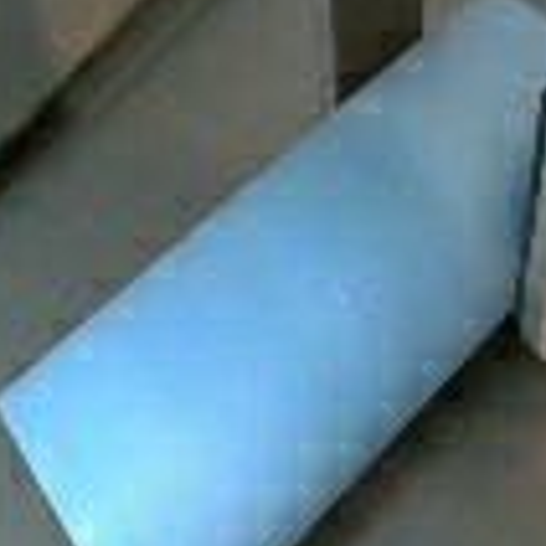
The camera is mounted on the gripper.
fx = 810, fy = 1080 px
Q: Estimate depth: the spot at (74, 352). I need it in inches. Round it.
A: about 5 inches
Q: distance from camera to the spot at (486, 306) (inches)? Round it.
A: about 6 inches
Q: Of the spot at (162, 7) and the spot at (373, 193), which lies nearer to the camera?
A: the spot at (373, 193)
